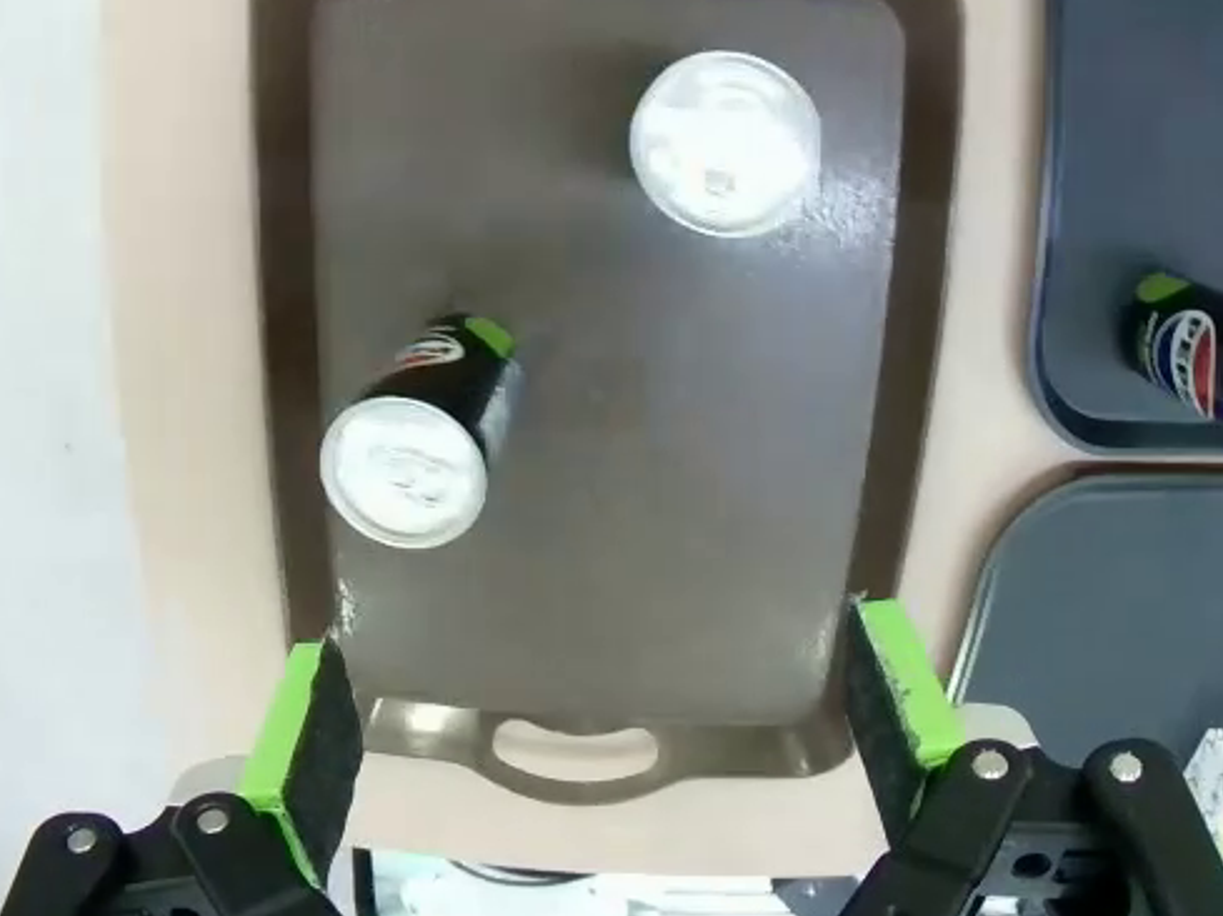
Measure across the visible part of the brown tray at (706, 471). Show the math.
Real size ≈ 28.4 cm
Edge pixels: (263, 341), (934, 341)
Apparent size = 934 − 263 = 671 px
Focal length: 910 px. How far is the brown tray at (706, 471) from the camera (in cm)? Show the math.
Distance from the camera = focal length × real size ÷ apparent size = 910 × 28.4 ÷ 671 = 38.5 cm
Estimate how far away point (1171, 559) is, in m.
0.388
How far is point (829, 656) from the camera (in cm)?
42.0
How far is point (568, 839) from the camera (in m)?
0.474
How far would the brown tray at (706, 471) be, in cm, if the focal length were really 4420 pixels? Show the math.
Distance from the camera = focal length × real size ÷ apparent size = 4420 × 28.4 ÷ 671 = 187.1 cm
